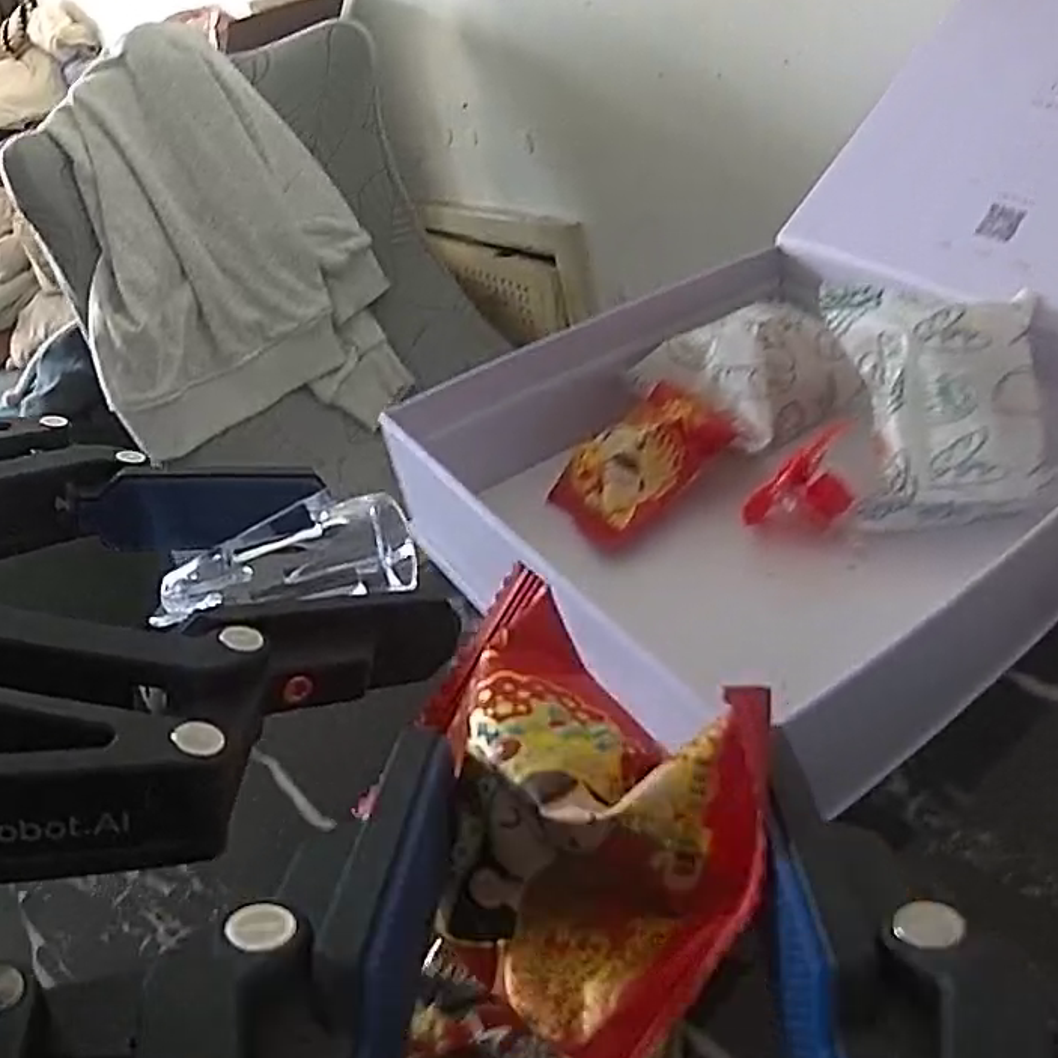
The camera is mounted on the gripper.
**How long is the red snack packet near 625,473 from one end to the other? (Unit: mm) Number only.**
70

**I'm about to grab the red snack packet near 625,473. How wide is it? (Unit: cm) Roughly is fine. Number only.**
4

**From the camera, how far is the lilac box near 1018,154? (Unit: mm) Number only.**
372

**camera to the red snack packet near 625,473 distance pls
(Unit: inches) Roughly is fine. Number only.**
14

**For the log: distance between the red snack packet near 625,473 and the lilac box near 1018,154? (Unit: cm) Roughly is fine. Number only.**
24

